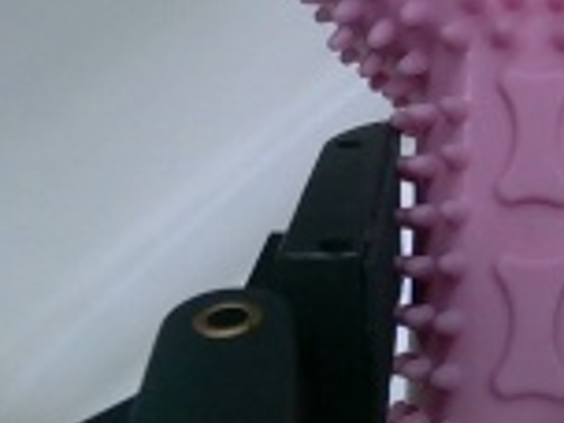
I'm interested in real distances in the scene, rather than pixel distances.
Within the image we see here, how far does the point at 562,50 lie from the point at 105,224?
0.258m

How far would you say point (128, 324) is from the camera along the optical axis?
334 mm

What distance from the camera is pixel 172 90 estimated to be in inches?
11.50

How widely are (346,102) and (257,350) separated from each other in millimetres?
280

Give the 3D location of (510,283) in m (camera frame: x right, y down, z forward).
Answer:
(0.023, 0.007, 0.079)

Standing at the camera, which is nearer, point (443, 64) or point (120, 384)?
point (443, 64)

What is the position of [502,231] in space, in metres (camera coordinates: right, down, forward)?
(0.023, 0.002, 0.081)

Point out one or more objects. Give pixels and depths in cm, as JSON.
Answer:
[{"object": "pink spiked bone toy", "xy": [532, 142], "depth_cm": 8.1}]

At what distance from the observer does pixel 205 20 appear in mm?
277

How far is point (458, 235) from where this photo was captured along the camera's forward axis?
8.2 centimetres

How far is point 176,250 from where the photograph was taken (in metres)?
0.338

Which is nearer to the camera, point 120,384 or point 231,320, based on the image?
point 231,320

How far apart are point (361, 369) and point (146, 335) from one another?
262 mm

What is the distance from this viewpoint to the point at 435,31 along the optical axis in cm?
8.6

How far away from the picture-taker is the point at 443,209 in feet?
0.268

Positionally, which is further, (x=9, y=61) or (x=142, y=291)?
(x=142, y=291)

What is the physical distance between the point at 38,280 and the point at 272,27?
125mm

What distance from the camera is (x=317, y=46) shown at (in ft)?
1.045
